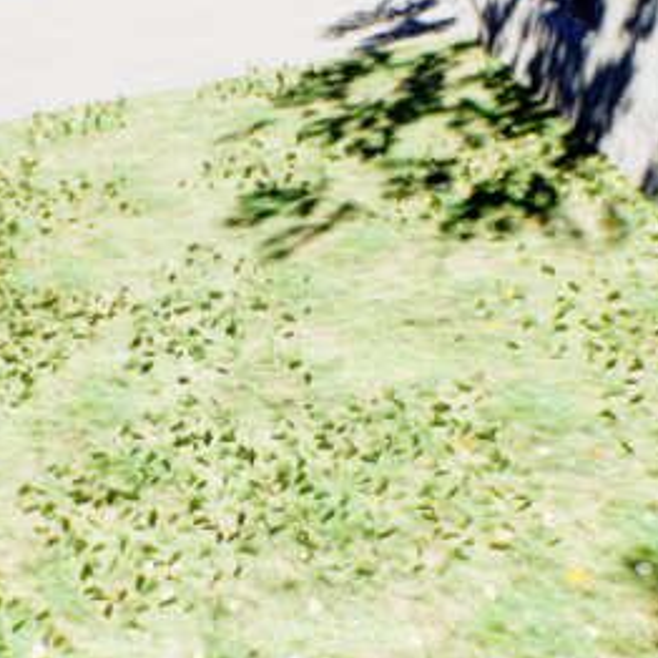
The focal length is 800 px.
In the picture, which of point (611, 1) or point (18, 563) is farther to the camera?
point (611, 1)

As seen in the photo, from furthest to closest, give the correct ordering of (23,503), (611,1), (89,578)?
(611,1) > (23,503) > (89,578)

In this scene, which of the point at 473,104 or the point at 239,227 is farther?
the point at 473,104

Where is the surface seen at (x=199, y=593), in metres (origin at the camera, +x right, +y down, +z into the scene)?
(-0.71, 1.44, 4.20)

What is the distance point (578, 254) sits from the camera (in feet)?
21.5

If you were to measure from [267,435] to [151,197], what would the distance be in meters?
4.11

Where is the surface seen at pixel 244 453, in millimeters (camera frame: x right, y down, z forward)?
(-557, 809, 5085)

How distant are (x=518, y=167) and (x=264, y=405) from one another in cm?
384

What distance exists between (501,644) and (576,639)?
345 millimetres

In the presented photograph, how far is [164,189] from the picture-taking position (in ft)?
28.0

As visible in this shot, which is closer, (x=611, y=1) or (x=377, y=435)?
(x=377, y=435)

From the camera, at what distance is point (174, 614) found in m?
4.11

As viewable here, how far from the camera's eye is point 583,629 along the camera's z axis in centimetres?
390

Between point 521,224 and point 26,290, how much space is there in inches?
173

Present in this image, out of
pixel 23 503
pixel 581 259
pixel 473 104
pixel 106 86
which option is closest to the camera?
pixel 23 503

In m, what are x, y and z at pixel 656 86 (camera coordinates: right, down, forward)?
(2.55, -1.90, 6.90)

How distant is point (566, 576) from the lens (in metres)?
4.15

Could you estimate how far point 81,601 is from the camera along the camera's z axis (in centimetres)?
421

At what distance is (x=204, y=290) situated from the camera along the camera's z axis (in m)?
6.78

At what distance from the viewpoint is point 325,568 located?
14.1 feet

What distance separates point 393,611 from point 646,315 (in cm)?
303

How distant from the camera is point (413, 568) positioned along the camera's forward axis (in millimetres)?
4198

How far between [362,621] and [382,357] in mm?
2185
